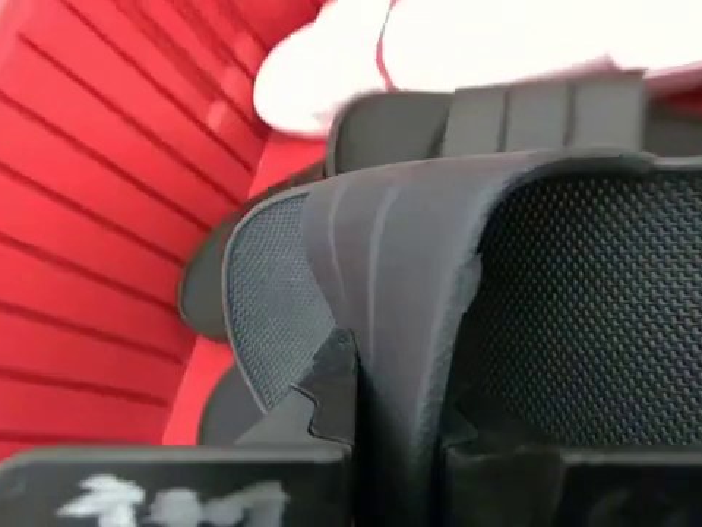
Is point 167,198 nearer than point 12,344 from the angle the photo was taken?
No

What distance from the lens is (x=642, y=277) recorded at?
0.097m

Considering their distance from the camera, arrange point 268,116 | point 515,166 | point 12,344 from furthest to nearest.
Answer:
point 268,116 > point 12,344 > point 515,166

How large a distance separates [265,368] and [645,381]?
3.87 inches

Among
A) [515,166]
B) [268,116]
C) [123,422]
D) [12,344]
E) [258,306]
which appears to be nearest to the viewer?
[515,166]

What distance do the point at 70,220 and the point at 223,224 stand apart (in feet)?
0.368

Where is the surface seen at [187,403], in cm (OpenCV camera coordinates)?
(-11.4, 9.7, 32.2)

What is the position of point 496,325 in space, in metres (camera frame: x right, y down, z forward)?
(0.031, 0.014, 0.105)

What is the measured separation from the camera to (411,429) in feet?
0.238

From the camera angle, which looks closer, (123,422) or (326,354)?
(326,354)

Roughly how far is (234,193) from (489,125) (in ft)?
0.701

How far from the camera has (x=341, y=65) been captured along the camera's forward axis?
12.30 inches

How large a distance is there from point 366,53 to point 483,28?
80 mm

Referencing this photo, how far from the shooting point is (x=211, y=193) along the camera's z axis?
0.342 meters

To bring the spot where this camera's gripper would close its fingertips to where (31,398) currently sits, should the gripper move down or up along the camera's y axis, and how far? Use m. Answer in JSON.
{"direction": "down", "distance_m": 0.052}

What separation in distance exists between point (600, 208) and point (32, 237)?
25.4cm

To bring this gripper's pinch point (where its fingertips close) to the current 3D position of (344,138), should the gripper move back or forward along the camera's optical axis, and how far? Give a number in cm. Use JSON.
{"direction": "forward", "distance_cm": 13.7}

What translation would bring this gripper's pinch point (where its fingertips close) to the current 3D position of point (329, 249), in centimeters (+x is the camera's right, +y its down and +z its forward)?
(-0.8, -2.3, 0.7)

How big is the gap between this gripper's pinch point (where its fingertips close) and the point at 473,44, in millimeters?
205

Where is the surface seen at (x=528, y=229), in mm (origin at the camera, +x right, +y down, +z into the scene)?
(36, -7, 99)

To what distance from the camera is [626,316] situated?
0.324 feet

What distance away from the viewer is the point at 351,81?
11.95 inches

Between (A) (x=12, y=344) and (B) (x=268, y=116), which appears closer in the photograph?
(A) (x=12, y=344)

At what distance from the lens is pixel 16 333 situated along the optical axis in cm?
23.0

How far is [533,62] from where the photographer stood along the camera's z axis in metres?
0.233

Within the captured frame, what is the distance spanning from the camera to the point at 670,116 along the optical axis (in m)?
0.222

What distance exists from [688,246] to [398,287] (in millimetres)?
57
